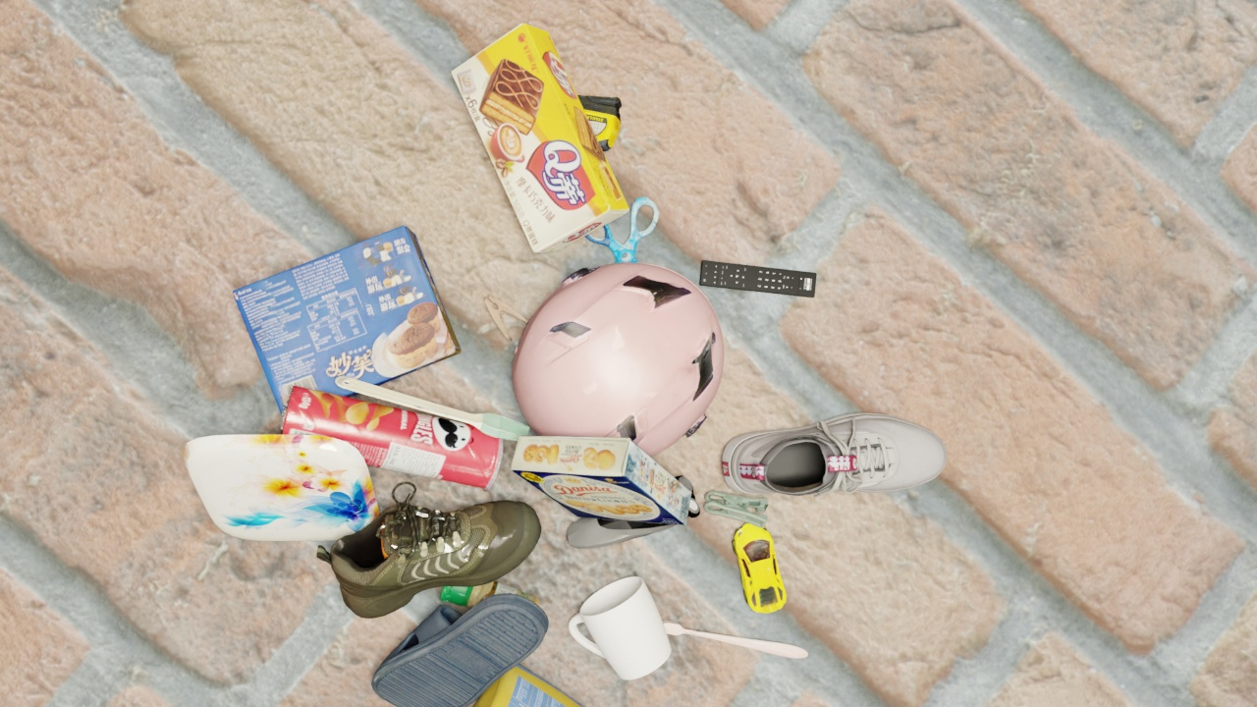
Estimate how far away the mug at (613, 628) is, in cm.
103.3
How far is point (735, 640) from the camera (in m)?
1.058
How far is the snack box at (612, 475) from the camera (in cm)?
96.0
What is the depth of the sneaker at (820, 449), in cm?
102.2
